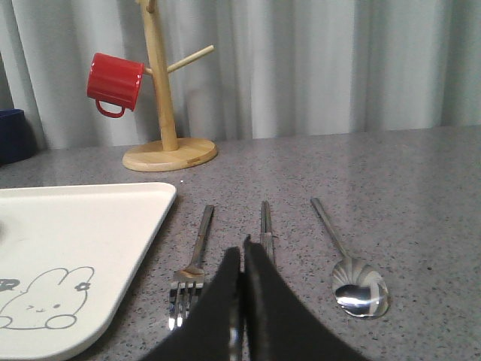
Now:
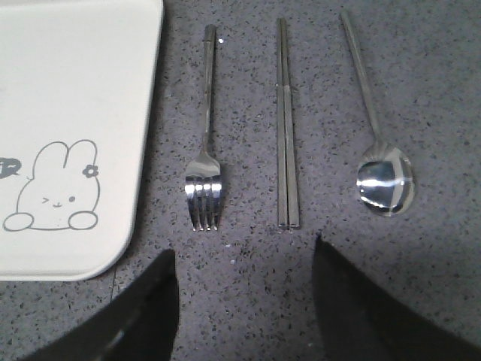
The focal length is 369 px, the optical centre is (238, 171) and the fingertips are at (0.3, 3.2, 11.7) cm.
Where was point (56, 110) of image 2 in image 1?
[67, 250]
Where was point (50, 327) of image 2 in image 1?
out of view
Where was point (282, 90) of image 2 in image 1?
[264, 235]
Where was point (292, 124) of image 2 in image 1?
[273, 257]
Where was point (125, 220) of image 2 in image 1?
[100, 319]
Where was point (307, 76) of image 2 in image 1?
[286, 230]
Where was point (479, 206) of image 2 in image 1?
[454, 310]
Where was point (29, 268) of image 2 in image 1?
out of view
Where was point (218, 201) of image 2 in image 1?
[199, 298]
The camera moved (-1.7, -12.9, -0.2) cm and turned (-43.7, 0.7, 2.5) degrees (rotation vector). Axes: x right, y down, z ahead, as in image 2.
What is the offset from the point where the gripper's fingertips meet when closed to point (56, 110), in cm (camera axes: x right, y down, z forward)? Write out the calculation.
Match in image 1: (67, 250)
Lens distortion: small
Without the rotation = (67, 250) rotated by (43.7, -0.7, -2.5) degrees = (34, -47)
Disparity in y = -47 − 110 = -157 px
Pixels from centre = -47 − 171 = -218 px
Depth = (focal length × move down − pixels from centre × move ahead) / disparity = (369 × (-12.9) − (-218) × (-0.2)) / (-157) = (-4760.1 − 43.6) / (-157) = -4803.7 / (-157) = 30.6 cm
Right of the camera ≈ -14.9 cm
Down from the camera ≈ -5.0 cm
Offset = (right, down, depth) − fingertips = (-14.9, -5.0, 30.6) − (0.3, 3.2, 11.7) = (-15.2, -8.2, 18.9) cm
Between the fingers? no
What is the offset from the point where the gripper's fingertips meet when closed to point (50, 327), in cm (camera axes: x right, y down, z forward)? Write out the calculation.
Match in image 1: out of view, so can't triangulate
Estimated depth ≈ 22.6 cm
Right of the camera ≈ -11.3 cm
Down from the camera ≈ 9.4 cm
Offset = (right, down, depth) − fingertips = (-11.3, 9.4, 22.6) − (0.3, 3.2, 11.7) = (-11.6, 6.2, 10.9) cm
Between the fingers? no
